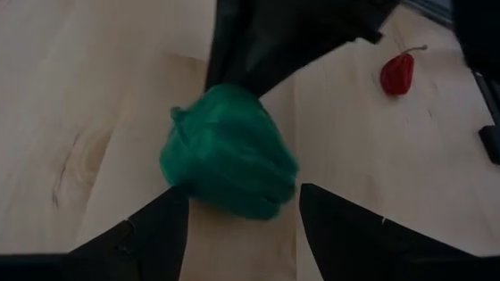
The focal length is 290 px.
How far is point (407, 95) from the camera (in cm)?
20.9
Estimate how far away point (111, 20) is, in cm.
17.9
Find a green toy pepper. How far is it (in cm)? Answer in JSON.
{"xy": [230, 151], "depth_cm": 10.1}
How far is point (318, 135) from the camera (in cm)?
17.0
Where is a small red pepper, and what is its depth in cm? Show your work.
Location: (397, 72)
Edges: (388, 62), (412, 72)
Size in the image = √((412 - 388)² + (72 - 62)²) = 26 px
Real size ≈ 1.7 cm
Depth = focal length × real size / size in the image = 290 × 1.7 / 26 = 19.0 cm
